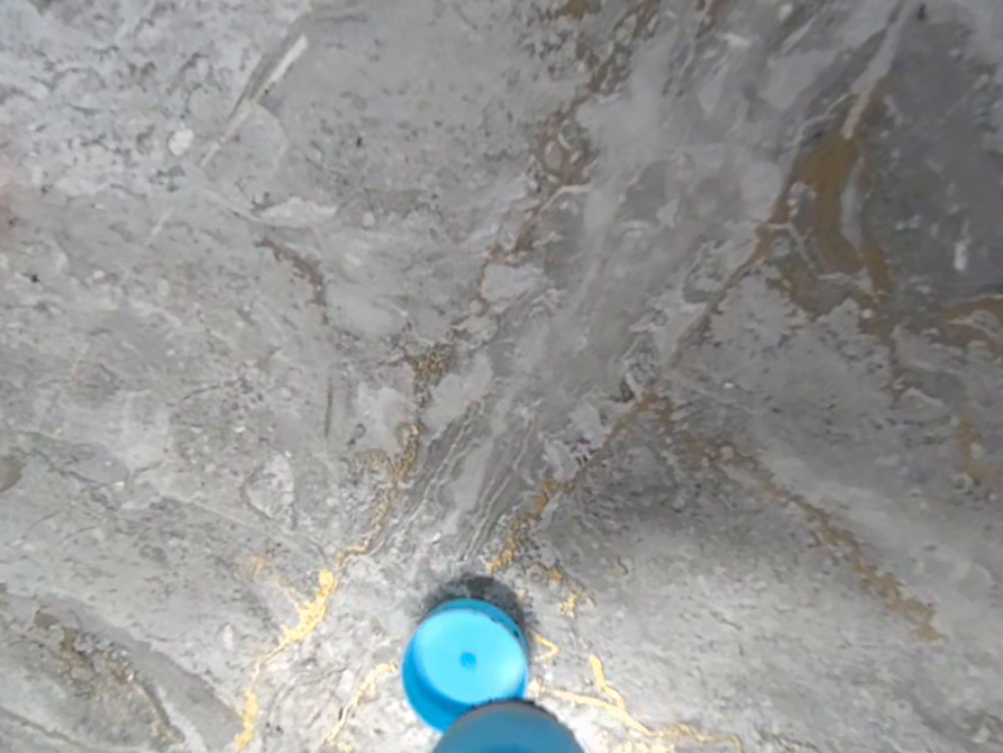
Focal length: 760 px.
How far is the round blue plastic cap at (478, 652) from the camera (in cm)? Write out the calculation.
Physical size ≈ 2.7 cm
Endpoints: (402, 684), (522, 634)
Size in the image = √((522 - 402)² + (684 - 634)²) = 130 px
Distance from the camera = focal length × physical size / size in the image = 760 × 2.7 / 130 = 15.8 cm
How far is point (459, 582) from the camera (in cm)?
15.8
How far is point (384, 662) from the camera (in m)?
0.163
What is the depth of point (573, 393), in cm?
15.0
